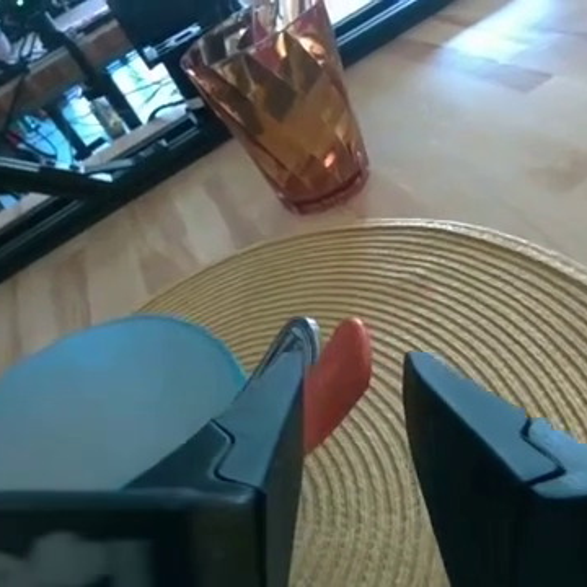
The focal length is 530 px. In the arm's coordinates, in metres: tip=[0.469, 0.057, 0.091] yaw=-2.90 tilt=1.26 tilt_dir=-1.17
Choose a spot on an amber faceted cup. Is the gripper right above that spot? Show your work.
Amber faceted cup: at (263, 62)
Spot straight below the gripper: (365, 380)
Error right in the image: about -0.035 m
Error up in the image: about 0.218 m
Image right, in the arm's axes = (cos(yaw), sin(yaw)) = (cos(-2.90), sin(-2.90)) = (-0.971, -0.239)
Image up, in the arm's axes = (-sin(yaw), cos(yaw)) = (0.239, -0.971)
Move = error right * image right + error up * image up = -0.035 * (-0.971, -0.239) + 0.218 * (0.239, -0.971) = (0.086, -0.203) m
Goal = tip + move = (0.469, 0.057) + (0.086, -0.203) = (0.555, -0.146) m
Length of the move = sqrt(0.086^2 + (-0.203)^2) = 0.220 m
Lined up (within 0.02 m)? 0.220 >= 0.02, so no
